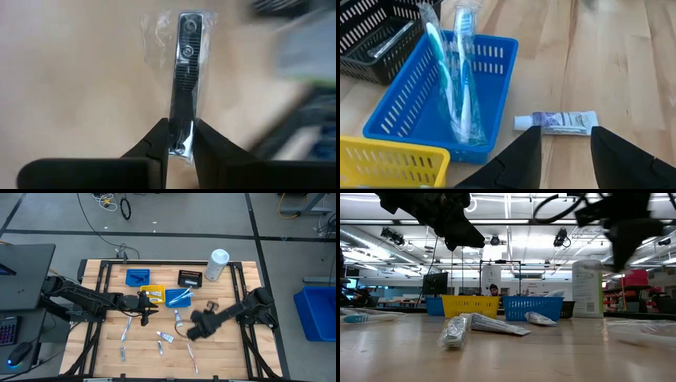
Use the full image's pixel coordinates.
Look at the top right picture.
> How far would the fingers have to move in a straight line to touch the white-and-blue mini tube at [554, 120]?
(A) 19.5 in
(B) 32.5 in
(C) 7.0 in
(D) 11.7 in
(C)
